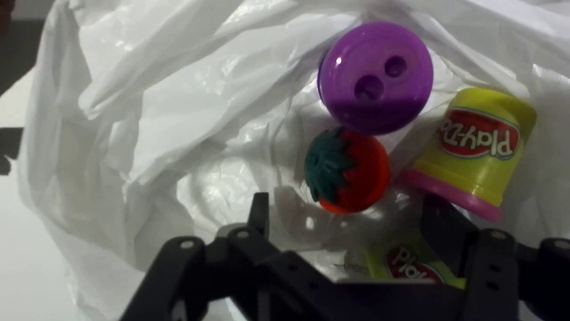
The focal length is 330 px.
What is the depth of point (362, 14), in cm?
16.3
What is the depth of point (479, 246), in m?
0.11
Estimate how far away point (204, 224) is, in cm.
21.0
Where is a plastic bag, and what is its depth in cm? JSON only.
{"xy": [179, 115], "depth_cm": 16.0}
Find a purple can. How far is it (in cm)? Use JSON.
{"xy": [375, 80], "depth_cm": 13.2}
